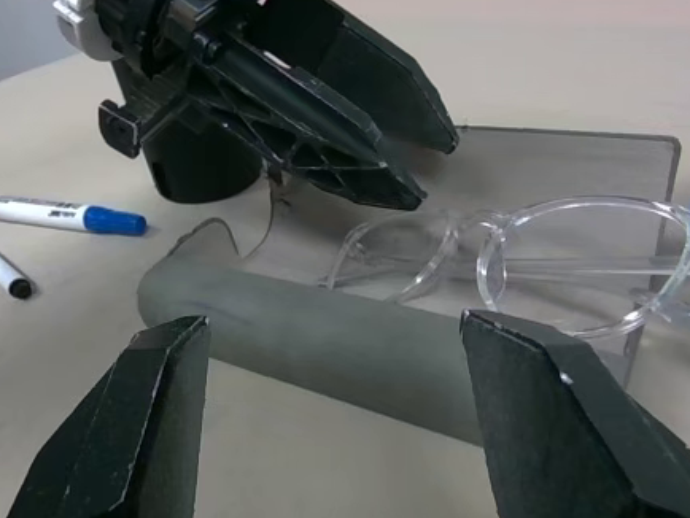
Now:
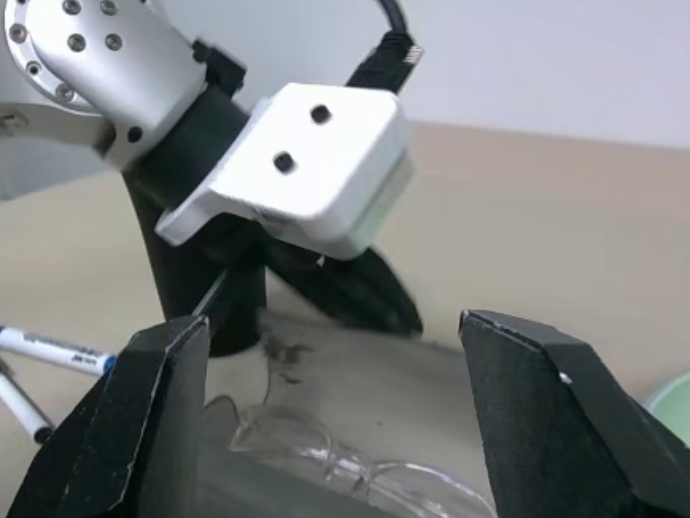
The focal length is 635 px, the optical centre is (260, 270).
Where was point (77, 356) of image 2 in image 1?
[54, 211]
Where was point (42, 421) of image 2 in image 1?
[16, 274]
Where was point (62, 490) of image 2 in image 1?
on the gripper
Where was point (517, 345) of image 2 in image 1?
on the gripper
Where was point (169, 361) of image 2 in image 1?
on the gripper
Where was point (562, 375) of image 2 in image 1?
on the gripper
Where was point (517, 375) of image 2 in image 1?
on the gripper
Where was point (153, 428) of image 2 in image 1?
on the gripper
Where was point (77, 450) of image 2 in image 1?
on the gripper
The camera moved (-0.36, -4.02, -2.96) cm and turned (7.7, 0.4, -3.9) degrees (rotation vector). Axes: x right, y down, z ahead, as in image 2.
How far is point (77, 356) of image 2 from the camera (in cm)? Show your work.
Same point in image 1: (54, 211)
Lens distortion: small
Corrected for the turn = (54, 211) rotated by (-7.7, -0.4, 3.9) degrees = (52, 282)
Shift in y = 282 − 356 = -74 px
Pixels from centre = 282 − 270 = 12 px
Depth = (focal length × move down − pixels from centre × move ahead) ÷ shift = (635 × (-4.02) − 12 × (-2.96)) ÷ (-74) = (-2552.7 − (-35.52)) ÷ (-74) = -2517.18 ÷ (-74) = 34.0 cm
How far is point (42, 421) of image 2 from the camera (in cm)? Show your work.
Same point in image 1: (16, 274)
Lens distortion: small
Corrected for the turn = (16, 274) rotated by (-7.7, -0.4, 3.9) degrees = (6, 343)
Shift in y = 343 − 421 = -78 px
Pixels from centre = 343 − 270 = 73 px
Depth = (focal length × move down − pixels from centre × move ahead) ÷ shift = (635 × (-4.02) − 73 × (-2.96)) ÷ (-78) = (-2552.7 − (-216.08)) ÷ (-78) = -2336.62 ÷ (-78) = 30.0 cm
